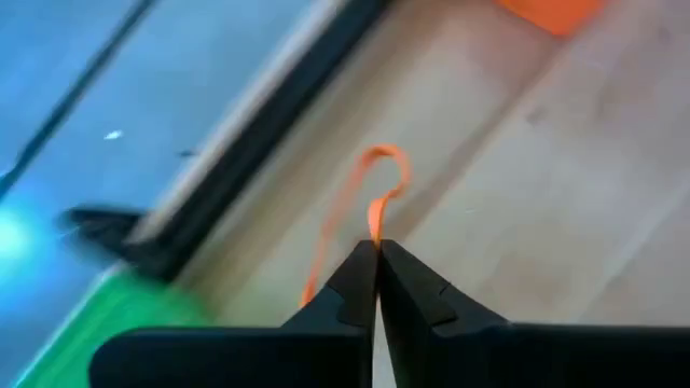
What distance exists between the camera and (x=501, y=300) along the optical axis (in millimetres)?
176

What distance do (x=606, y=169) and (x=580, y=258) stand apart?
0.046 m

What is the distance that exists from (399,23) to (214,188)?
148 millimetres

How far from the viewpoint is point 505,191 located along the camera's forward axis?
18.3 centimetres

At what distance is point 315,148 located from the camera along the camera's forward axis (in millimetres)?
210

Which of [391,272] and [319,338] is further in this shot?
[391,272]

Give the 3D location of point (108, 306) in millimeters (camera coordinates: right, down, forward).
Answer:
(-115, 53, 166)

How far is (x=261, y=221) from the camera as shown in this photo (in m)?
0.211

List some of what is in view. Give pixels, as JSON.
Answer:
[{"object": "orange rubber band", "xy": [375, 219]}]

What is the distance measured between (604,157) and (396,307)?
0.520 ft

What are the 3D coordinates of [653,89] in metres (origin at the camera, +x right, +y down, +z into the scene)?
(0.154, -0.054, 0.174)

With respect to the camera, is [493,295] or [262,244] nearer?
[493,295]

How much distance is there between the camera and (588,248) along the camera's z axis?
17.1 centimetres

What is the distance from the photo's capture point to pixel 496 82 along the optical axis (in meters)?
0.191

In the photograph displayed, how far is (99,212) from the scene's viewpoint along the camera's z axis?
0.216 meters

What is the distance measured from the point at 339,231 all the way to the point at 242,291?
0.069m

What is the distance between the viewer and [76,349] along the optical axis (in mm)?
175

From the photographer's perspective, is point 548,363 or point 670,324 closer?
point 548,363
